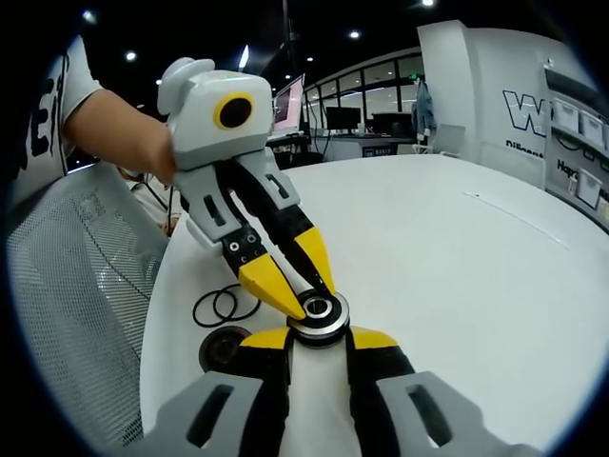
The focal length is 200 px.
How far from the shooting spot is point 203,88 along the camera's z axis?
0.244 ft

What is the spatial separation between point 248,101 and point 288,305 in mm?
124

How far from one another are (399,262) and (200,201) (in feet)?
0.603

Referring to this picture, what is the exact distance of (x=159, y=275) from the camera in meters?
0.197

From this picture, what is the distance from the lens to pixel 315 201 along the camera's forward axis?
1.174 feet

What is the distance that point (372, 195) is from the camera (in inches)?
14.40

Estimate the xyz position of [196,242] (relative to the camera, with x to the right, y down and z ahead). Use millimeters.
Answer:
(-175, 13, 265)

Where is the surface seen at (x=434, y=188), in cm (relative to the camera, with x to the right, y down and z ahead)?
(27.0, -10.0, 38.6)

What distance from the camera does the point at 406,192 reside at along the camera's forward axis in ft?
1.218

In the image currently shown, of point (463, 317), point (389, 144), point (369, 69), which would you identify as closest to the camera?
point (463, 317)

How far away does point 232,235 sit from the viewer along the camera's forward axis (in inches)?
4.61

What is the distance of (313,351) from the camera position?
0.387 ft

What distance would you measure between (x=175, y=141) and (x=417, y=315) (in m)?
0.198

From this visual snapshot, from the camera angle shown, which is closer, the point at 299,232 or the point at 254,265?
the point at 254,265

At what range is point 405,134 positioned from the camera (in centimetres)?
205.4

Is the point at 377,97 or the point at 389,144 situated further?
the point at 377,97

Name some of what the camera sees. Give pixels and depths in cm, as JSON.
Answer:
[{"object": "wheel", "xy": [319, 312], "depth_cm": 12.7}, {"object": "desk", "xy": [457, 268], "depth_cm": 16.8}]

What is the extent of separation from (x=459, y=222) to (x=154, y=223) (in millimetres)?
491
